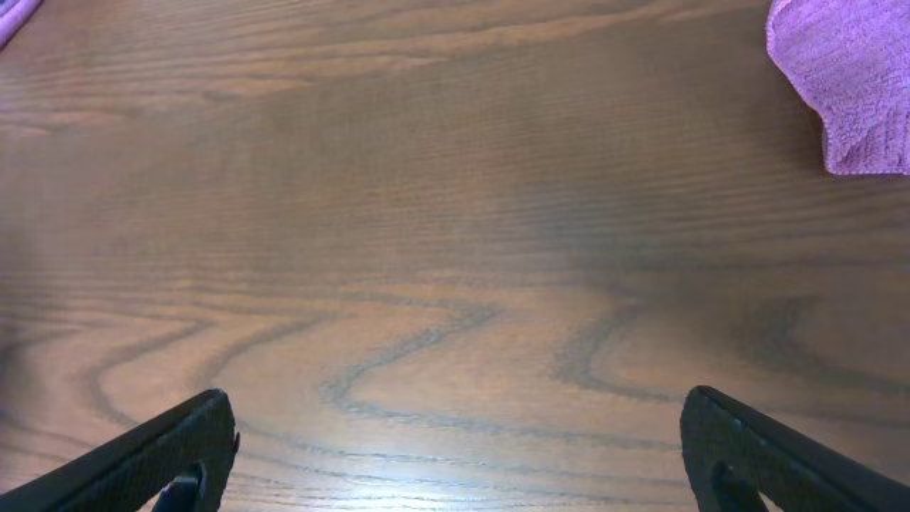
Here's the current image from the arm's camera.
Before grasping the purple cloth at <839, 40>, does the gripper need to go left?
no
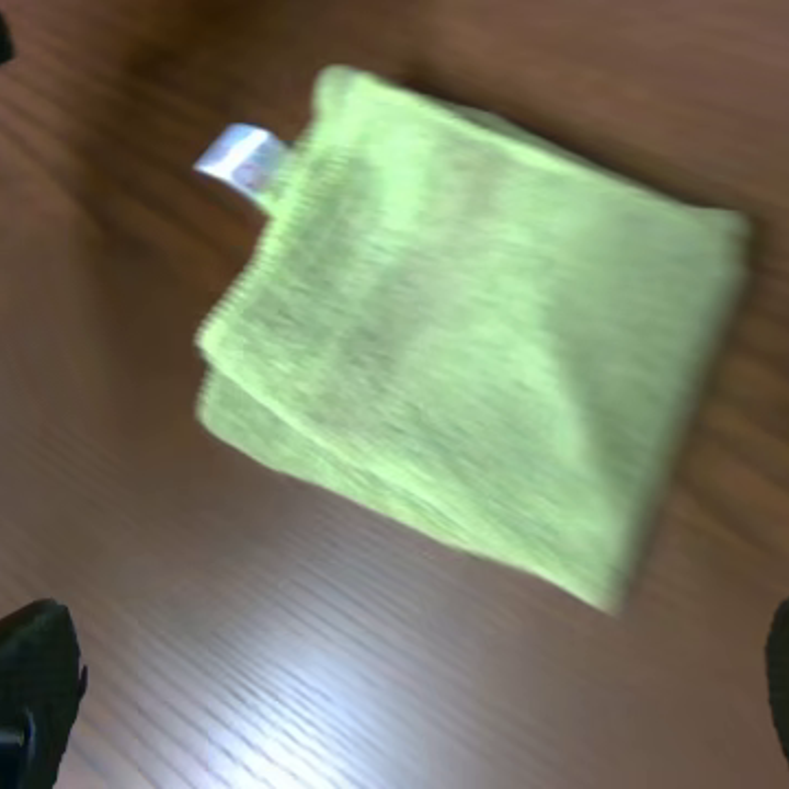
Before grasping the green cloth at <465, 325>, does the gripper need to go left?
no
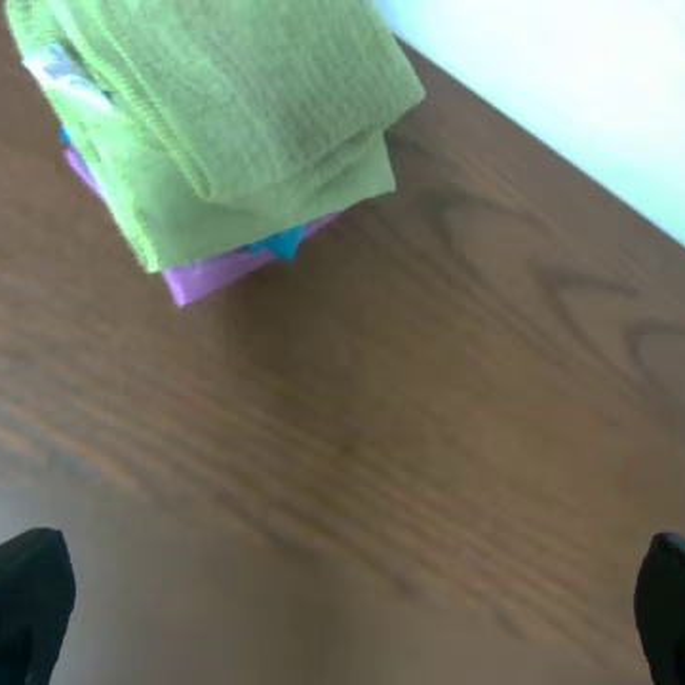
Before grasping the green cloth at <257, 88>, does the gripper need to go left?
yes
